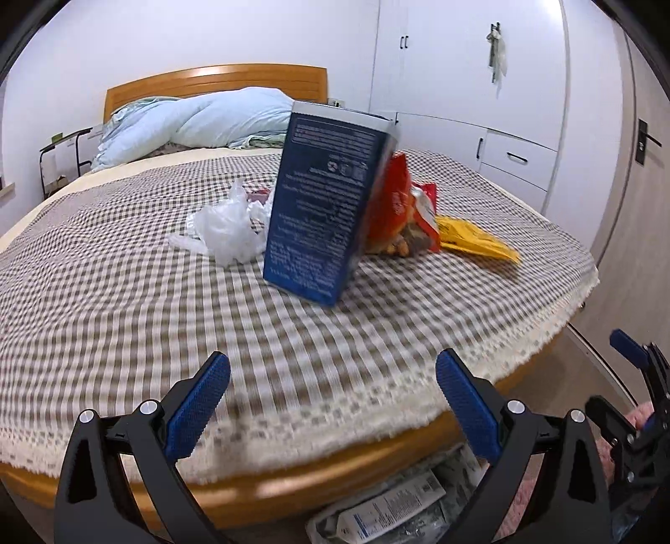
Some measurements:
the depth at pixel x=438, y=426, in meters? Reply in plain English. Relative to the camera, pixel x=438, y=426 sits at a depth of 0.143 metres.
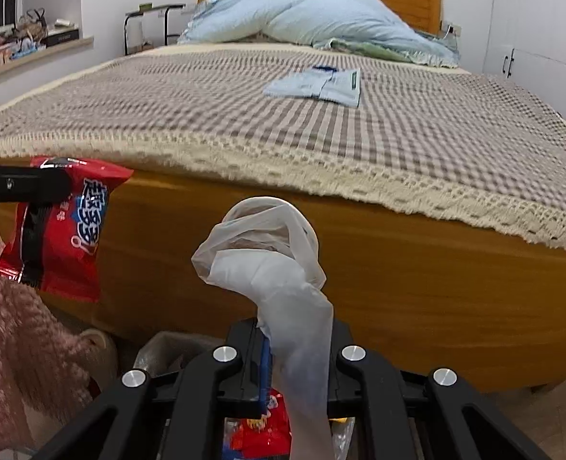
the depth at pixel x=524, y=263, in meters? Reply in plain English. Relative to the camera, pixel x=524, y=263 sits at a depth of 0.198 metres.
